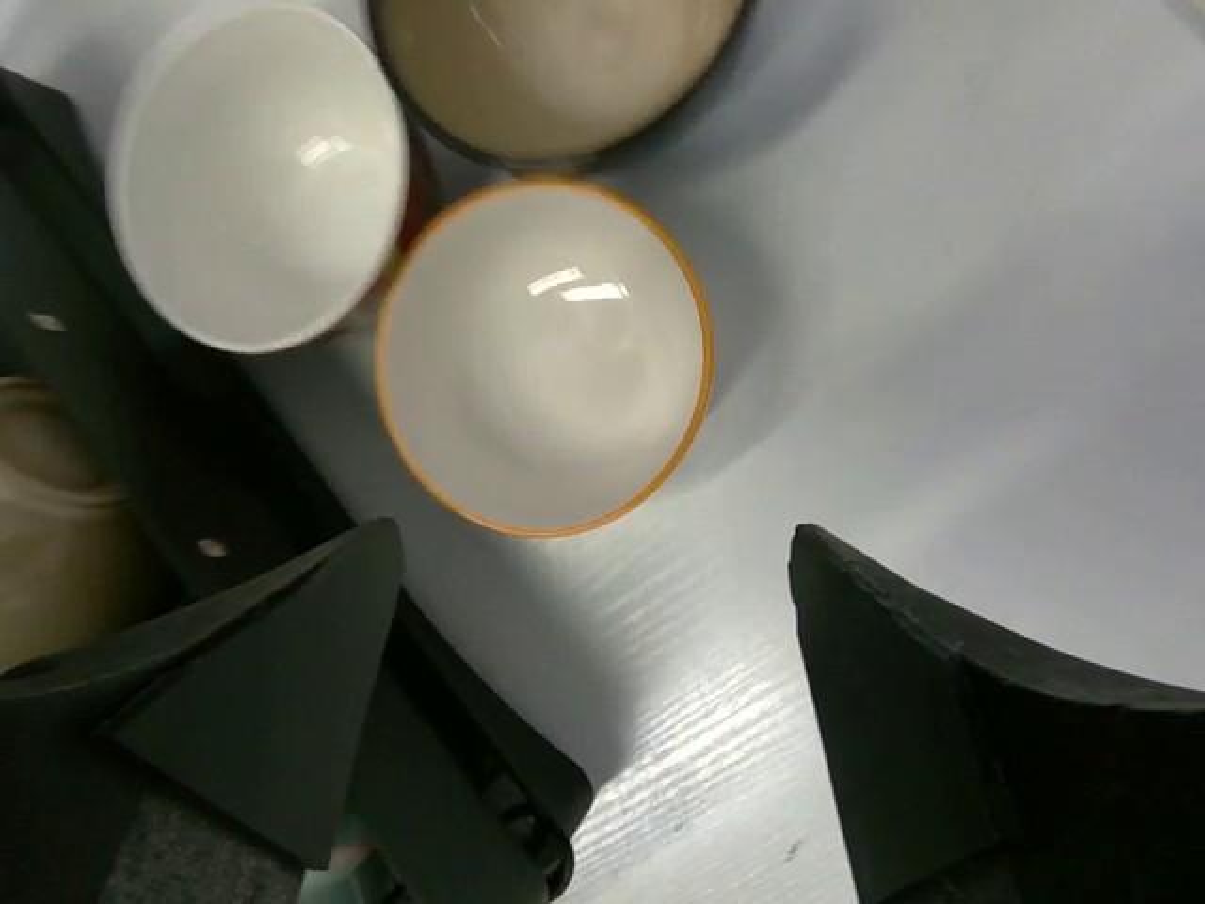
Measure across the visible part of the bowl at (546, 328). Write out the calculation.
True span ≈ 11.3 cm
Edges: (455, 511), (633, 207)
Apparent span = √((633 - 455)² + (511 - 207)²) = 352 px
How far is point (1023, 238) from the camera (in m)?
0.244
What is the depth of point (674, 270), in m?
0.249
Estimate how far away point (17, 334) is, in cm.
22.6
